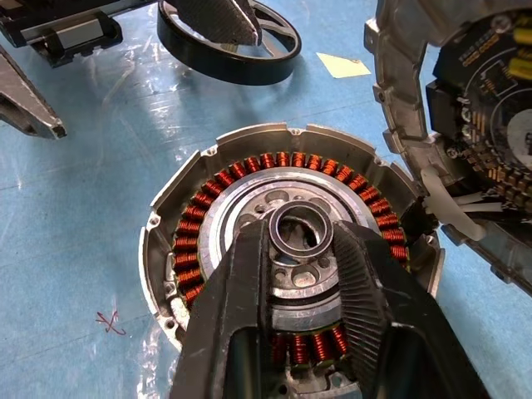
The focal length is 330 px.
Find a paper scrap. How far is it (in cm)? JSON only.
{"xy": [344, 65], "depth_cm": 20.7}
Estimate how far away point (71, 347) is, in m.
0.110
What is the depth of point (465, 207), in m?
0.088
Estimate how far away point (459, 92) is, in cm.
7.5
